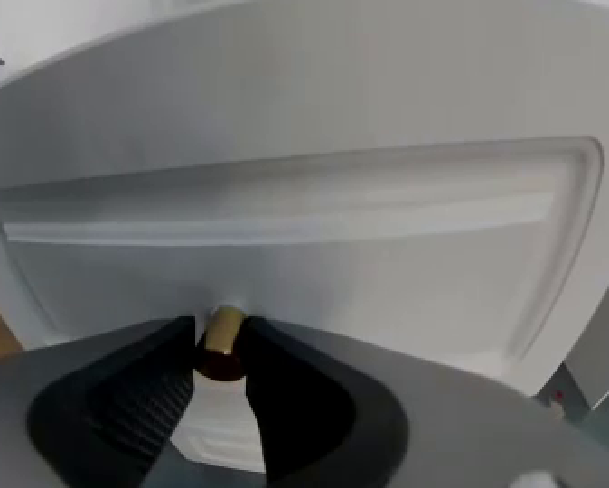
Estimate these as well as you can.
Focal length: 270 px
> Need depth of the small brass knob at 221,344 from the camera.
Roughly 4.0 inches.
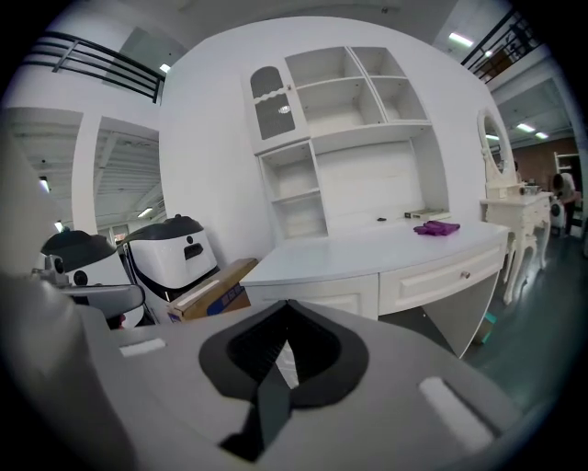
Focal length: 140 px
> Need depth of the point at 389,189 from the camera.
Roughly 29.6 inches.
